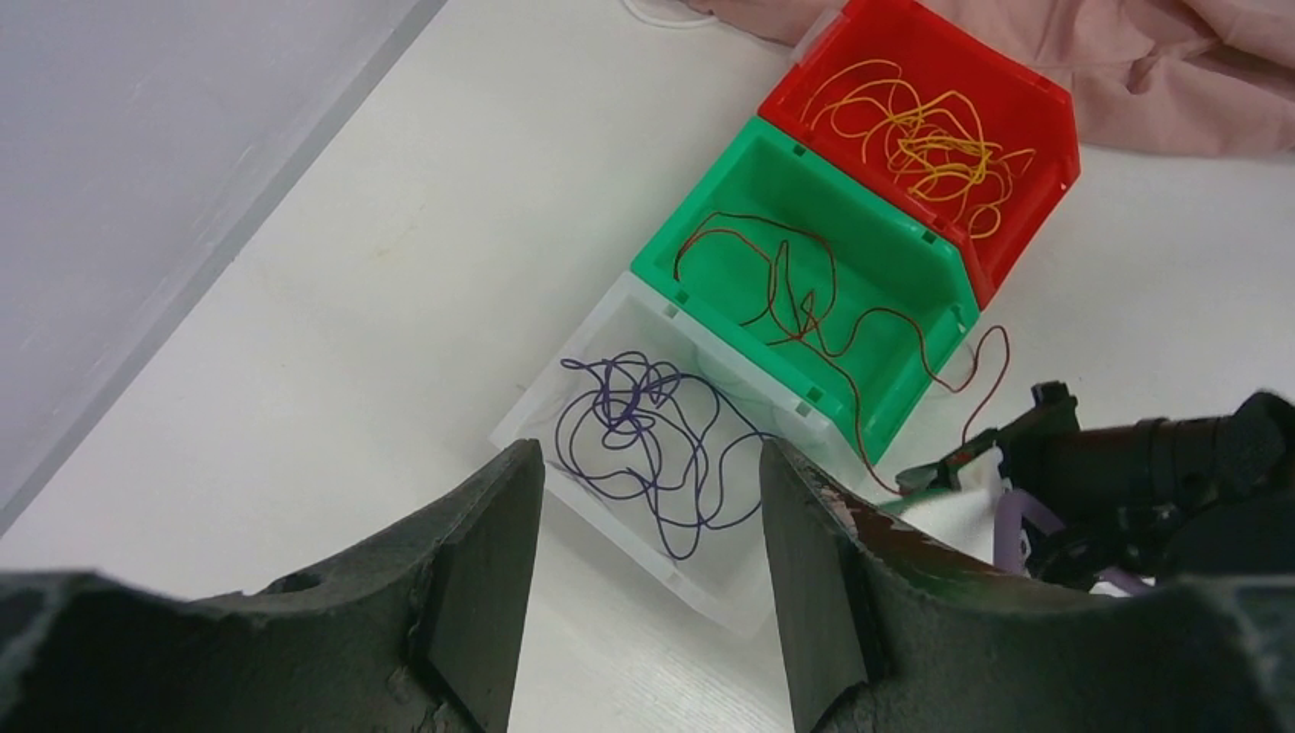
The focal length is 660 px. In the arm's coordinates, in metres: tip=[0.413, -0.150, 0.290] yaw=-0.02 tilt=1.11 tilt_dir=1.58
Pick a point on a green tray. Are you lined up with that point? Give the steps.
Green tray: pixel (901, 274)
Spot straight below the gripper: (684, 495)
Offset right in the picture ≈ 0.137 m
Offset up in the picture ≈ 0.131 m
Picture right, in the arm's axes = (cos(yaw), sin(yaw)) = (cos(-0.02), sin(-0.02)) = (1.000, -0.020)
Picture up, in the arm's axes = (-sin(yaw), cos(yaw)) = (0.020, 1.000)
Move = offset right × picture right + offset up × picture up = 0.137 × (1.000, -0.020) + 0.131 × (0.020, 1.000) = (0.140, 0.128) m
Target = tip + move = (0.413, -0.150) + (0.140, 0.128) = (0.553, -0.022) m
Distance to move = √(0.140² + 0.128²) = 0.190 m
Lined up (within 0.02 m)? 0.190 ≥ 0.02, so no
